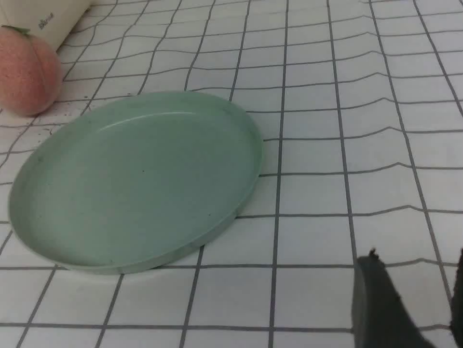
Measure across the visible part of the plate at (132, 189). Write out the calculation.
Real span ≈ 18.3 cm
Edge pixels: (11, 224), (261, 143)
Apparent span = sqrt((261 - 11)^2 + (224 - 143)^2) = 263 px
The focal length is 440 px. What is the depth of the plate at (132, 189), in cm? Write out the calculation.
Distance = focal length * real span / apparent span = 440 * 18.3 / 263 = 30.6 cm
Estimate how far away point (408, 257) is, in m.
0.256
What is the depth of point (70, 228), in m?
0.307
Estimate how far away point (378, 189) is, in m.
0.298
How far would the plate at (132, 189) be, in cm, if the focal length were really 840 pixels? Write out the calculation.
Distance = focal length * real span / apparent span = 840 * 18.3 / 263 = 58.4 cm
